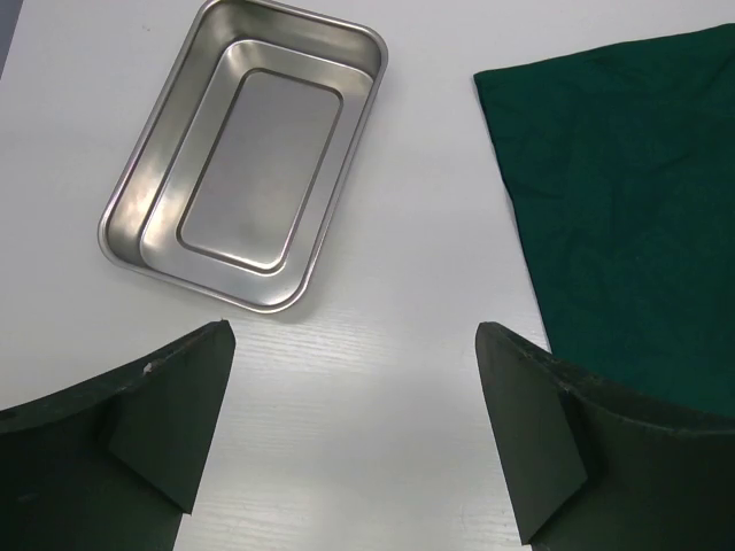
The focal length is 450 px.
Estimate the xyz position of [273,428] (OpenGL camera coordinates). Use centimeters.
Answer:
(-7.2, -11.0, -33.5)

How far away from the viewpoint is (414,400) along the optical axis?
33.9 centimetres

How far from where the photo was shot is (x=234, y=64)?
0.398 meters

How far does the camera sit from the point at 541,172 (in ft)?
1.222

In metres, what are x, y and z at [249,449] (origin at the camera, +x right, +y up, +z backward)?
(-0.090, -0.124, -0.332)

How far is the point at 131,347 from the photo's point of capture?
349 millimetres

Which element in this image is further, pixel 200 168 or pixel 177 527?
pixel 200 168

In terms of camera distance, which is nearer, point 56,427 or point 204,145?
point 56,427

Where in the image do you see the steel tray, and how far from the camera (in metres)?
(129, 195), 0.355 metres

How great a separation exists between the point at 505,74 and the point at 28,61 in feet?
1.402

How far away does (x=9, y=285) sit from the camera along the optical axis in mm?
360

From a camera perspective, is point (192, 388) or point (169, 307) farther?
point (169, 307)

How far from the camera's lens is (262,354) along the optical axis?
34.7 cm

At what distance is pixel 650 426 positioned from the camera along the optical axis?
2.47 inches

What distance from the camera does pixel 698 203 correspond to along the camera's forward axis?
0.365 m

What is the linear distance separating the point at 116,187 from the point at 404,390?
271 mm

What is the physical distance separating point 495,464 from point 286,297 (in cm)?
20.1

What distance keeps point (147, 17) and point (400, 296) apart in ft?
1.138
